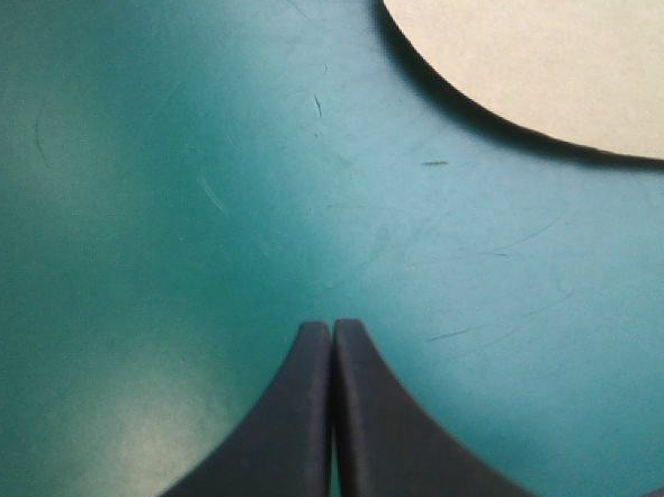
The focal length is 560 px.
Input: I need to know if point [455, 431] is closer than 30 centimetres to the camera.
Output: yes
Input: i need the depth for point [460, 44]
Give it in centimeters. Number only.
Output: 18.8
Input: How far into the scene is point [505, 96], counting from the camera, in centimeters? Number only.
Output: 18.4
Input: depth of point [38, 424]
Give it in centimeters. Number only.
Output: 17.2
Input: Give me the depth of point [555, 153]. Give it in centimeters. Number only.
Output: 18.1
